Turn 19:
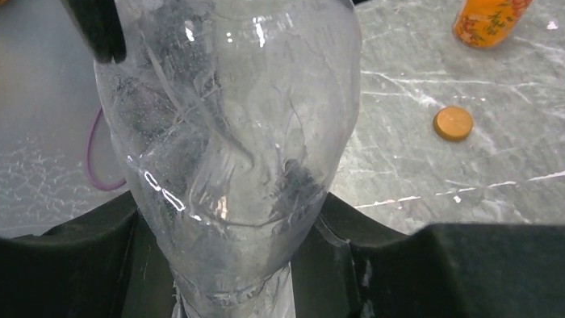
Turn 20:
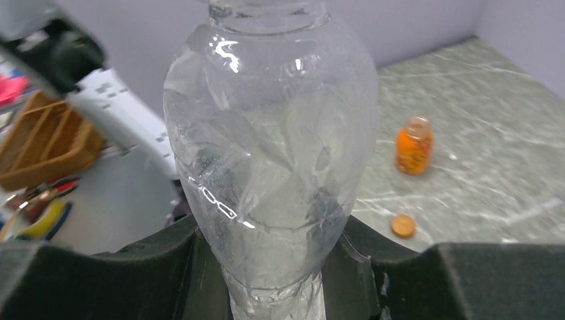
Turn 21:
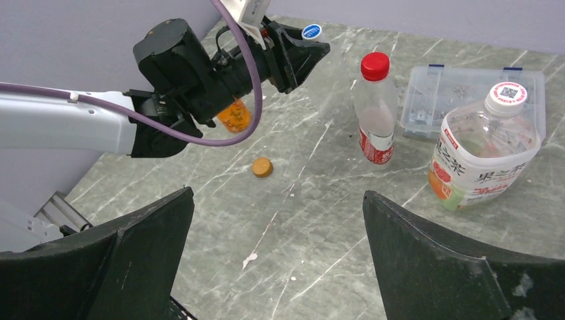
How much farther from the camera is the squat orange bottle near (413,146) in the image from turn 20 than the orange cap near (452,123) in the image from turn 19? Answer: 10.7 centimeters.
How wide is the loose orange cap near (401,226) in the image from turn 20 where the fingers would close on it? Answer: About 4.1 centimeters.
